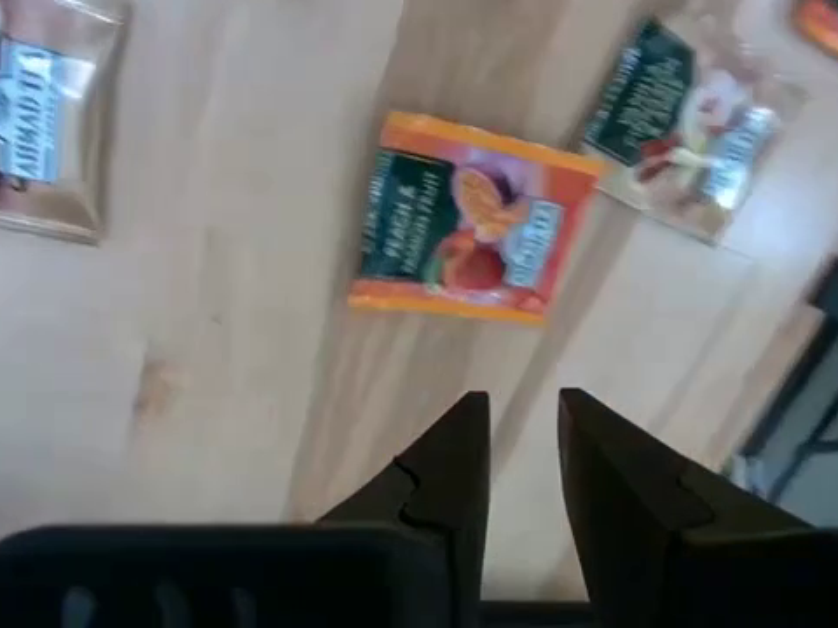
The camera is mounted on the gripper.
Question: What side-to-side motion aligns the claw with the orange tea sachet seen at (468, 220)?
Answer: 1.3 centimeters left

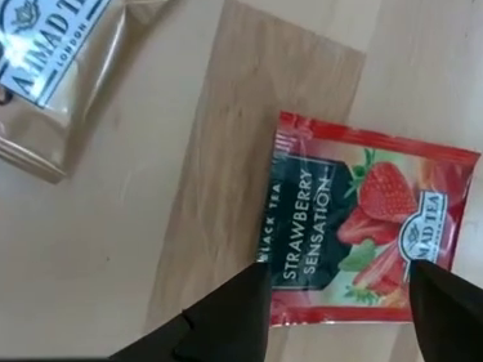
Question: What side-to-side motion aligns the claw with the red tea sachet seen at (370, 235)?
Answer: 1.2 centimeters right

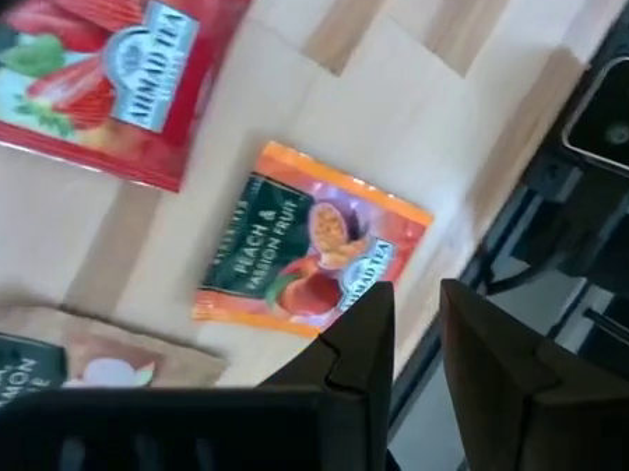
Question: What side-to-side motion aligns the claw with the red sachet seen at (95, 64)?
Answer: 8.2 centimeters left

